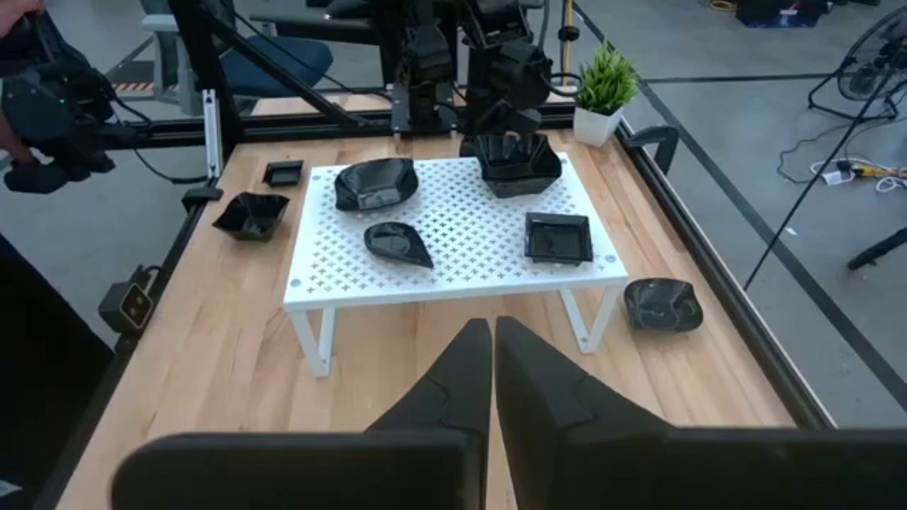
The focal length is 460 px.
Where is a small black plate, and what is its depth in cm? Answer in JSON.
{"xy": [559, 238], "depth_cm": 44.1}
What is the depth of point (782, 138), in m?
2.485
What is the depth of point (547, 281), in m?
0.420
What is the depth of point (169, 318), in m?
0.563
